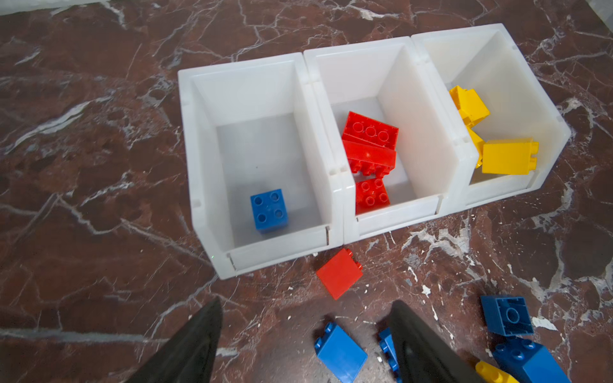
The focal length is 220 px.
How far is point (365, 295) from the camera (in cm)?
23.2
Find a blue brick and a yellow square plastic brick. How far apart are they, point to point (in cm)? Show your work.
Blue brick: at (339, 351), depth ≈ 20.1 cm
Yellow square plastic brick: at (507, 154), depth ≈ 23.3 cm
Offset in the image plane ≈ 25.8 cm
Depth offset = 23.3 − 20.1 = 3.2 cm
Total distance = √(offset in the image plane² + depth offset²) = √(25.8² + 3.2²) = 26.0 cm
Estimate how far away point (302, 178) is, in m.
0.262
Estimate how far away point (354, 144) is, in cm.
24.3
